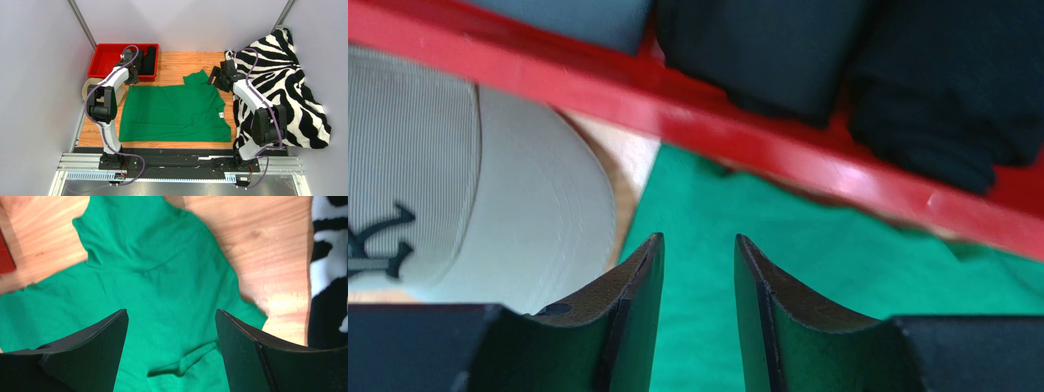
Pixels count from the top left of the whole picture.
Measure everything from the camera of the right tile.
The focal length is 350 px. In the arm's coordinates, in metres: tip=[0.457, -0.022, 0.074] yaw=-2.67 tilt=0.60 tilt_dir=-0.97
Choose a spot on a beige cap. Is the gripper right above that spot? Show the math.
Beige cap: pixel (446, 220)
Where the gripper would land: (708, 205)
Error right in the picture ≈ -0.136 m
Error up in the picture ≈ -0.003 m
Picture right, in the arm's axes = (cos(yaw), sin(yaw)) = (cos(-2.67), sin(-2.67)) = (-0.891, -0.454)
Picture up, in the arm's axes = (-sin(yaw), cos(yaw)) = (0.454, -0.891)
Move = error right * picture right + error up * picture up = -0.136 * (-0.891, -0.454) + (-0.003) * (0.454, -0.891) = (0.120, 0.064) m
New position = tip + move = (0.457, -0.022) + (0.120, 0.064) = (0.577, 0.042) m
Length of the move = sqrt(0.120^2 + 0.064^2) = 0.136 m
Lined up (within 0.02 m)? 0.136 >= 0.02, so no
